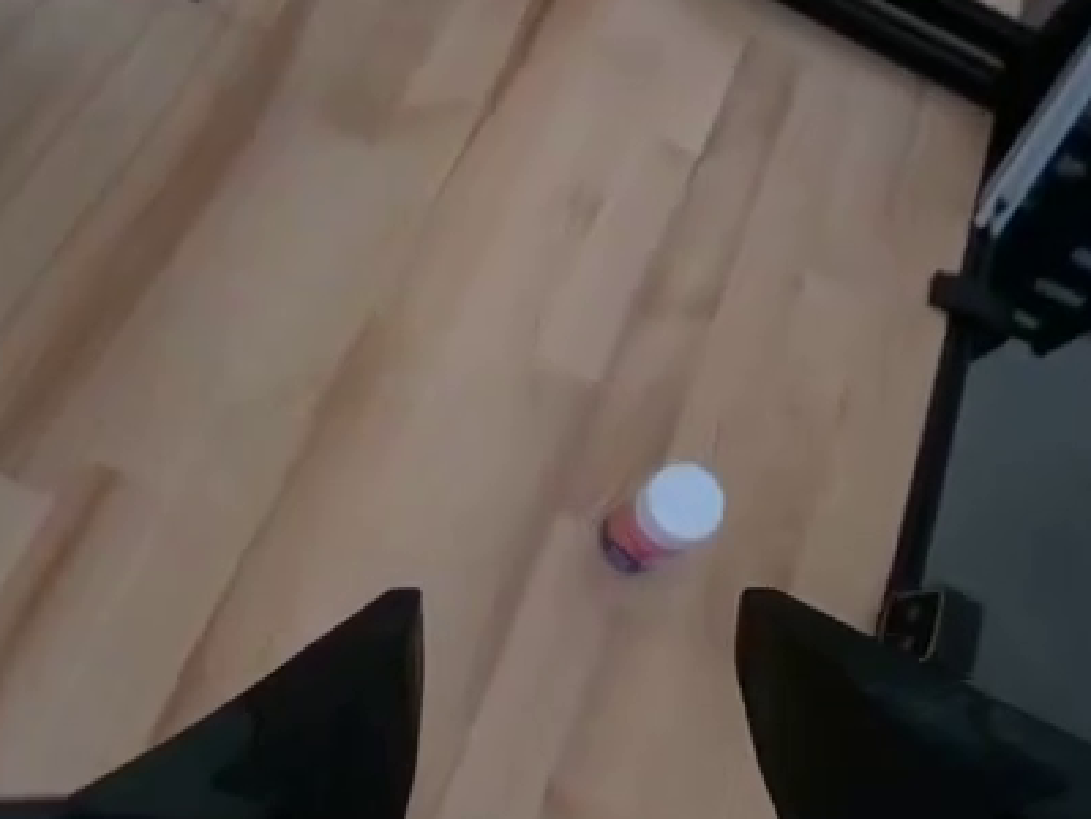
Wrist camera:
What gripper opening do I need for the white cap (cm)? 4.3 cm
